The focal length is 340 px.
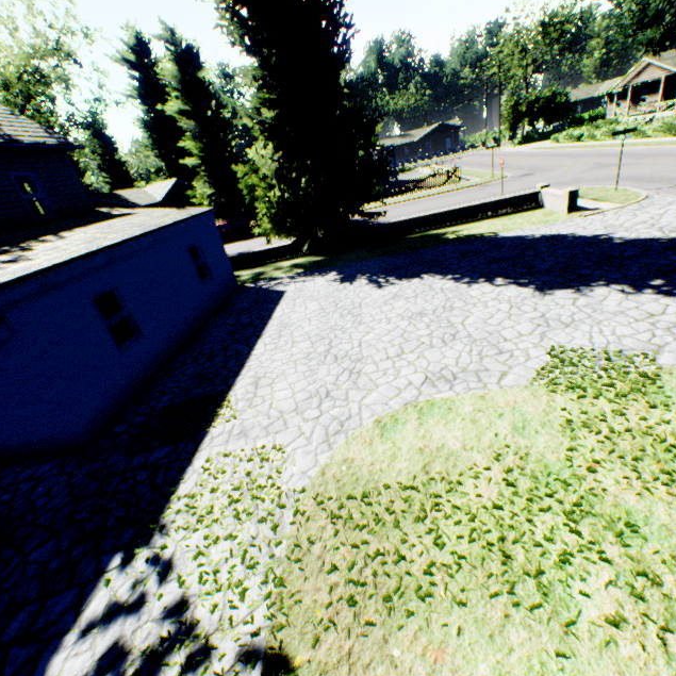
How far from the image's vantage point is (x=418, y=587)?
3541 millimetres

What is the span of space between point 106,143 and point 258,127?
2119 inches

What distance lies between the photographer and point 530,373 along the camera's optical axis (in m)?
6.15

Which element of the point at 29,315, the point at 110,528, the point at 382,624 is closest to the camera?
the point at 382,624

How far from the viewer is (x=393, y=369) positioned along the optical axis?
717 centimetres

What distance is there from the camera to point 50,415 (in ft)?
22.2

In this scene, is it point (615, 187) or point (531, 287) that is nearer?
point (531, 287)

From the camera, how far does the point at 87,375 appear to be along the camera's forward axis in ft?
24.5

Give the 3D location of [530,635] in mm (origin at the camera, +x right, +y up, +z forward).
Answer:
(1728, -2665, 3064)

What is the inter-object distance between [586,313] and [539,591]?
620 cm

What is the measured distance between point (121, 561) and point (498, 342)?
7.44 meters

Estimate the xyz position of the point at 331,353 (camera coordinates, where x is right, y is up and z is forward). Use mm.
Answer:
(-160, -391, 8336)

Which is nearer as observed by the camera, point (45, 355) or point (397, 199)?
point (45, 355)

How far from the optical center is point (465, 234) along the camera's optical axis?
1521 cm

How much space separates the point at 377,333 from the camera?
8.75 metres

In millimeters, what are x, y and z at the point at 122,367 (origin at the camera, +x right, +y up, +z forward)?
(-5359, -742, 8475)

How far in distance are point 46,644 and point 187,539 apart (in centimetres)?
166

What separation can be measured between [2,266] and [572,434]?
1064 centimetres

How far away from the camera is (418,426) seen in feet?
18.4

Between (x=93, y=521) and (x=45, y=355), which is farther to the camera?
(x=45, y=355)

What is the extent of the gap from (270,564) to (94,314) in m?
6.97

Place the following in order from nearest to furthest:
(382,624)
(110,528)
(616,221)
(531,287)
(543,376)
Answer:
(382,624), (110,528), (543,376), (531,287), (616,221)

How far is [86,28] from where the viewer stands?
63.5 feet
